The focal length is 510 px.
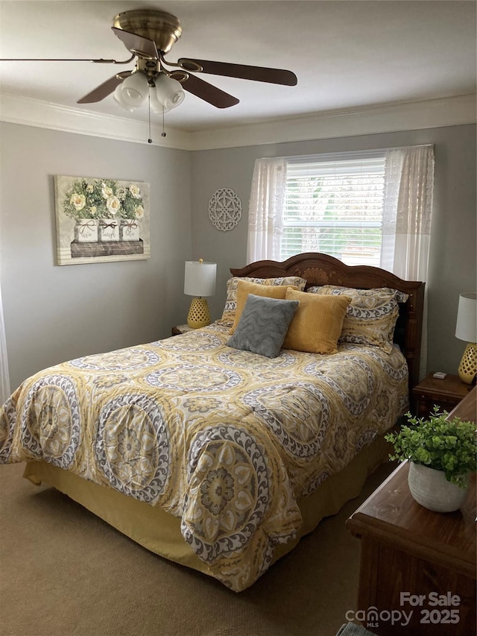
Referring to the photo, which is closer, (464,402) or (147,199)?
(464,402)

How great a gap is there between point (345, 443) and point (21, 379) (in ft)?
8.29

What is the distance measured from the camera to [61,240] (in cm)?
399

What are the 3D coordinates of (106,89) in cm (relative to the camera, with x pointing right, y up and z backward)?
(-64, 111, -247)

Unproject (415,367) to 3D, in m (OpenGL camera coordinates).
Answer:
(1.30, -0.36, -3.74)

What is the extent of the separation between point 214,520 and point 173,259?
3346 millimetres

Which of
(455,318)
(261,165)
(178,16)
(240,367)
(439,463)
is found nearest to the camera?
(439,463)

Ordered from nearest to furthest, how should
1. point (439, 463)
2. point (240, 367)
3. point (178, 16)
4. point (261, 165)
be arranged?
point (439, 463)
point (178, 16)
point (240, 367)
point (261, 165)

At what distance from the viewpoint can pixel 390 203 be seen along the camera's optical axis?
12.7ft

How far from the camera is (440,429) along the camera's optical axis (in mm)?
1443

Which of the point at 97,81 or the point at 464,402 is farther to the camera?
the point at 97,81

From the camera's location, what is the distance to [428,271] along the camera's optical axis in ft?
12.4

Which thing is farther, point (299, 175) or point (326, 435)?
point (299, 175)

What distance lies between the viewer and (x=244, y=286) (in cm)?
392

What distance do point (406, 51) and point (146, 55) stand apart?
4.41ft

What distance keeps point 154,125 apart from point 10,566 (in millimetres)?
3656

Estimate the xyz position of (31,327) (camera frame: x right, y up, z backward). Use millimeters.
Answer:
(-1584, -74, -3904)

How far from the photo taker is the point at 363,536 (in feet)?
4.66

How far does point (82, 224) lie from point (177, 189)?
1204mm

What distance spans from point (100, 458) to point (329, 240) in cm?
264

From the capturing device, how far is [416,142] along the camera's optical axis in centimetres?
375

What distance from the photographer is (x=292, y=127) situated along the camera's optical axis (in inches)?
169

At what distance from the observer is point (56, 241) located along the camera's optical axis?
3988 mm
